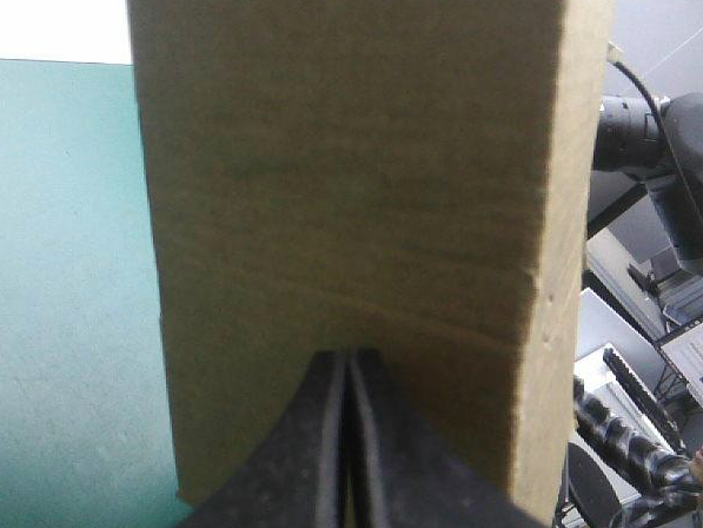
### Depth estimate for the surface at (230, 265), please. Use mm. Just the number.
141

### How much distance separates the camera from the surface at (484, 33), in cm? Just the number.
9.3

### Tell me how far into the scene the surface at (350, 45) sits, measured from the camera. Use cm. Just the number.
10.7

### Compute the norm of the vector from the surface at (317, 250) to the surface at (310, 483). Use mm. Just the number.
59

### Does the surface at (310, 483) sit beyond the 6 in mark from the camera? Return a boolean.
False

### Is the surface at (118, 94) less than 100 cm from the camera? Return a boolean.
True

